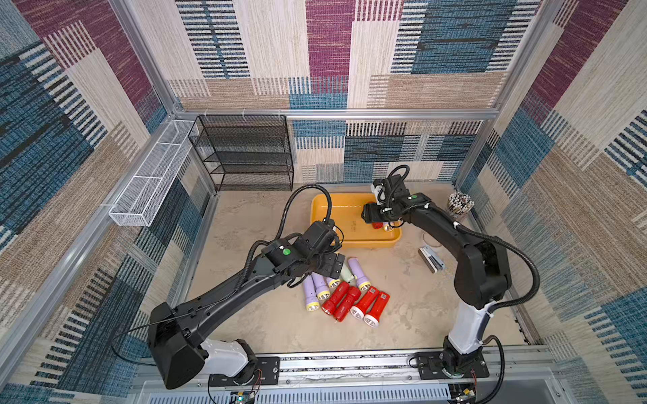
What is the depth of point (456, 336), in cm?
64.2
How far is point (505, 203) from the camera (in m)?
0.944
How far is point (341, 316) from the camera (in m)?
0.821
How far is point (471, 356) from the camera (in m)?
0.654
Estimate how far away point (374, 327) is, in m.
0.815
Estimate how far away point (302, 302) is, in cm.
87.0
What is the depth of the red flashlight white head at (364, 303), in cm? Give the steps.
Actual size ≈ 11.7 cm
Opposite edges: (354, 317), (375, 289)
Size in pixels = √((375 − 354)² + (317 − 289)²) = 35 px
Focal length ≈ 260 px
Depth = focal length × actual size / size in pixels = 260 × 11.7 / 35 = 86.9 cm
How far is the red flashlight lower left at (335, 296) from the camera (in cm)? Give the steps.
Actual size ≈ 11.9 cm
Opposite edges: (325, 312), (345, 281)
Size in pixels = √((345 − 325)² + (312 − 281)²) = 37 px
Depth = focal length × actual size / size in pixels = 260 × 11.9 / 37 = 83.6 cm
